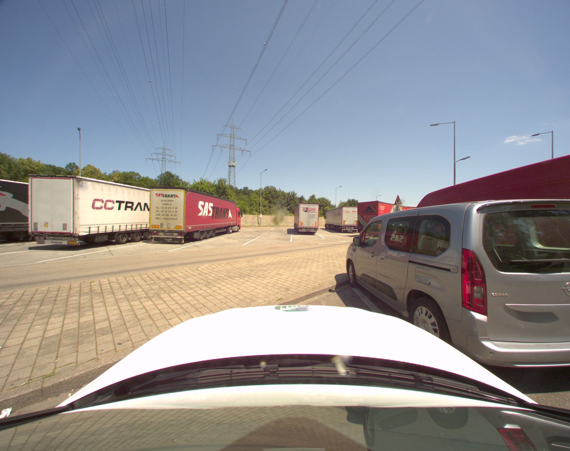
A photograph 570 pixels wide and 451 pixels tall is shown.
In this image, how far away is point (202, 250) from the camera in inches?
491

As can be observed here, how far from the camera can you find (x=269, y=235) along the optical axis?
82.2 feet

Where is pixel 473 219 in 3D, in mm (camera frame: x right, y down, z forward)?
(1835, -45, 2123)

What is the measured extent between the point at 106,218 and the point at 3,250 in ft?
15.5

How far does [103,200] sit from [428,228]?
16.7 m

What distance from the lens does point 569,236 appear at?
2117 millimetres

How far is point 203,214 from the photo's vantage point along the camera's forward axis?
18.3 meters

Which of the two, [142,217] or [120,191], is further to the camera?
[142,217]

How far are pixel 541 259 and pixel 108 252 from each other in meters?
15.3

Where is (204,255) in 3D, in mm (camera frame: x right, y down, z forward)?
(-4095, 1505, 10314)

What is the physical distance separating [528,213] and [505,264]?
595 millimetres

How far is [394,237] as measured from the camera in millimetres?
3396

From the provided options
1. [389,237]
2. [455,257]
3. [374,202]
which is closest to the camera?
[455,257]

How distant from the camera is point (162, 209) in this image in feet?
49.4

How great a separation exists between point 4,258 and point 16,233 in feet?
24.7

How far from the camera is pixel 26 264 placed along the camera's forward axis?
850cm

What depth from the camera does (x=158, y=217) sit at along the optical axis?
49.5ft

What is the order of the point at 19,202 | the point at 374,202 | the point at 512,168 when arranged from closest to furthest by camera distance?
the point at 512,168 → the point at 19,202 → the point at 374,202

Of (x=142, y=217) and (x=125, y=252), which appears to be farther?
(x=142, y=217)

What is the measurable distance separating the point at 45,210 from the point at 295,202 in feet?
172

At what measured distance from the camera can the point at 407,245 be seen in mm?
2874

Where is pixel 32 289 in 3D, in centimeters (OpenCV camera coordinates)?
(-538, 135, 448)
